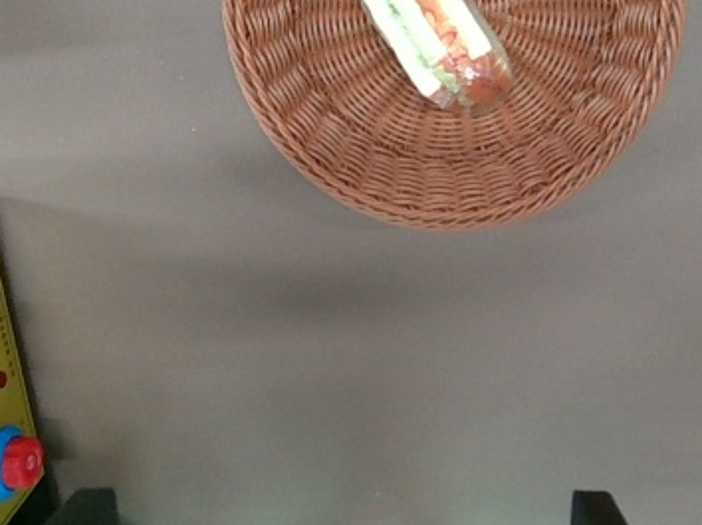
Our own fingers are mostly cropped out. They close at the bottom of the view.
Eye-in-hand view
[INFO] fingertips → the sandwich: 13.5 inches
[INFO] fingertips → the basket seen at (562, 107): 16.9 inches
